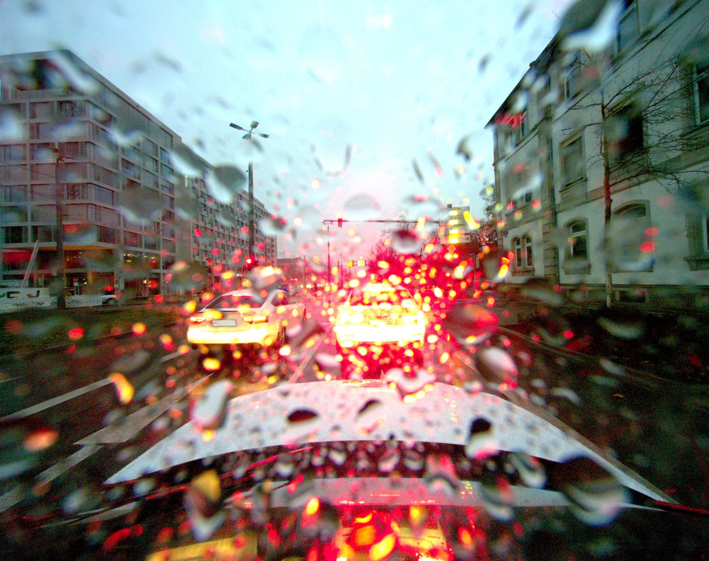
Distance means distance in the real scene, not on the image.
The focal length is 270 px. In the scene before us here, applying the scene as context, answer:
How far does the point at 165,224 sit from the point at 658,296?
69.1 metres

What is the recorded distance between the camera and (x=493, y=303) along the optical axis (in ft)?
51.1

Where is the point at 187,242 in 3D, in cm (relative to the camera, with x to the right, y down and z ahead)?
(-3833, -804, 5901)

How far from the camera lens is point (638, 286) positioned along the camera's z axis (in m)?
9.29

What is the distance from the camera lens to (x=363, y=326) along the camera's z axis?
498cm

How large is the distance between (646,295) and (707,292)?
1.60 metres

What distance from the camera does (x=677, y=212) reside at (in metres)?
8.10

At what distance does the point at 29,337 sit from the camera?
8346 millimetres

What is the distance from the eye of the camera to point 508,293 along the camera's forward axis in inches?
684

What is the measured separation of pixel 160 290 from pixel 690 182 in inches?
2638

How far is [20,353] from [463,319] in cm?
1228

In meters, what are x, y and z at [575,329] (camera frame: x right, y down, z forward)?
(4.78, 1.11, 5.85)

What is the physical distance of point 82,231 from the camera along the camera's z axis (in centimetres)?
3996

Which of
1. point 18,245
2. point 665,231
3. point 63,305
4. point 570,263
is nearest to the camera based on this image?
point 665,231

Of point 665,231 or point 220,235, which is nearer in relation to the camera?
point 665,231

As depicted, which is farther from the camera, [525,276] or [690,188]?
[525,276]

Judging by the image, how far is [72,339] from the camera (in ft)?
23.5

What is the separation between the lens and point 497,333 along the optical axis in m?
7.75

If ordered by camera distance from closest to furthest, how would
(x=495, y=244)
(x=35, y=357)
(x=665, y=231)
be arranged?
(x=35, y=357) < (x=665, y=231) < (x=495, y=244)

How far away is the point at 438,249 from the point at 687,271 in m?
9.98

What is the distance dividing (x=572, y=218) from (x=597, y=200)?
4.50ft

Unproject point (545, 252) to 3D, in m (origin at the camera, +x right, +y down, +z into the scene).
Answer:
(9.56, -1.32, 13.63)

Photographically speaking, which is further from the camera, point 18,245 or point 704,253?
point 18,245
